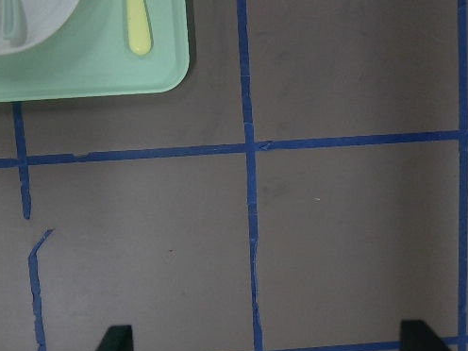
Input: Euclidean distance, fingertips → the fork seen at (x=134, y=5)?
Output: 38.9 centimetres
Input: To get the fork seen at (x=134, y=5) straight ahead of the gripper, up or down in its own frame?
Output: up
